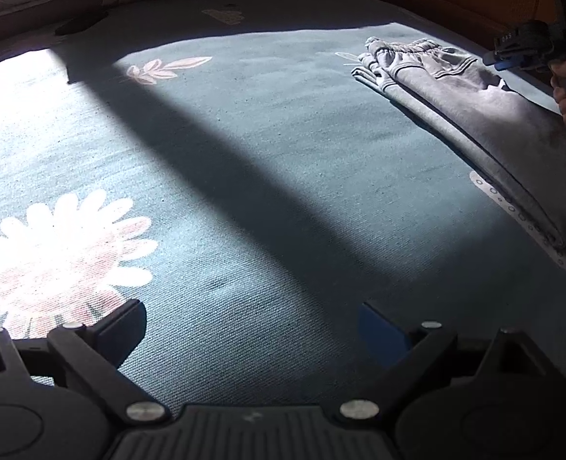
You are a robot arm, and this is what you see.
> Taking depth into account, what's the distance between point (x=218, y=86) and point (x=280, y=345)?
approximately 12.3 in
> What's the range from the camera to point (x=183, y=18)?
approximately 24.0 in
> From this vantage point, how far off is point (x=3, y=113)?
approximately 13.5 in
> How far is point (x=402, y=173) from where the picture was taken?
approximately 12.0 in
